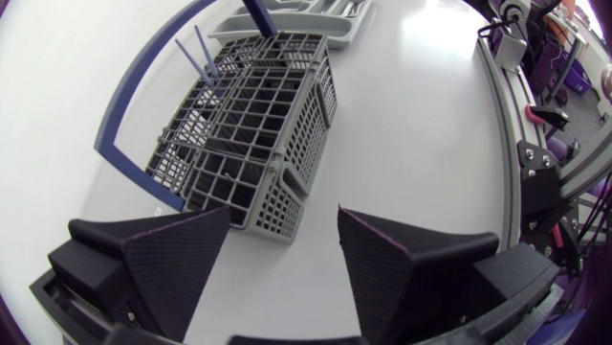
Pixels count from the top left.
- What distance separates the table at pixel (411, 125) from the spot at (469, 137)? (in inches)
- 3.6 inches.
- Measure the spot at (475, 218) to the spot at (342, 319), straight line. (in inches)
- 7.6 inches.
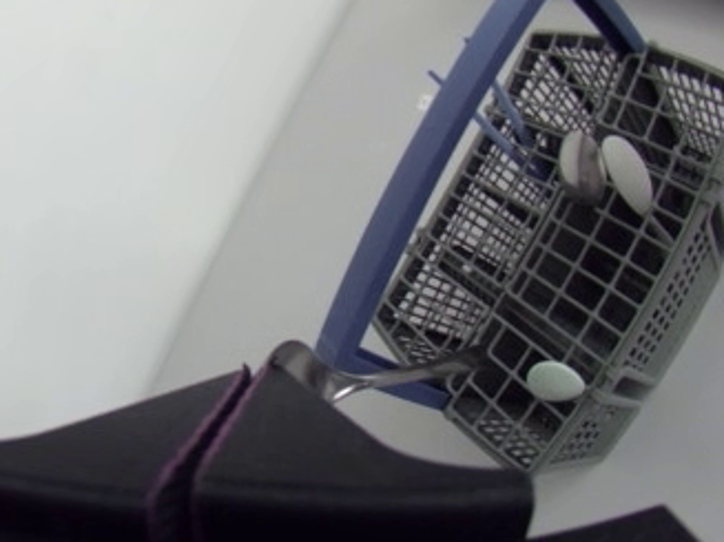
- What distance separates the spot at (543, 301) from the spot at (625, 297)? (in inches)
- 1.7 inches.
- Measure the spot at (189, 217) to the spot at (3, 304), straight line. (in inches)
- 12.8 inches.
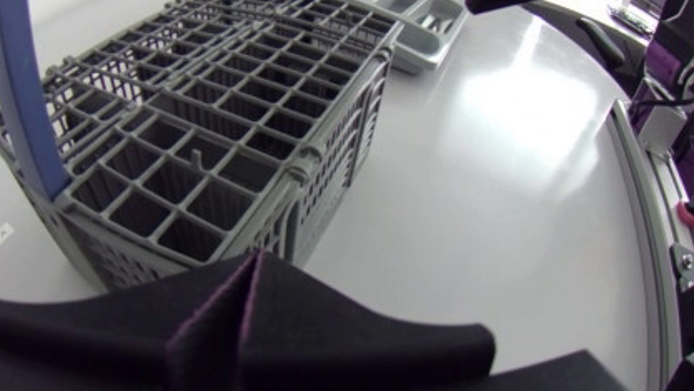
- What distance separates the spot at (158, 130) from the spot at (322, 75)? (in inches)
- 3.2 inches.
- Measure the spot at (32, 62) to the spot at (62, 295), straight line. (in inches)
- 7.0 inches.
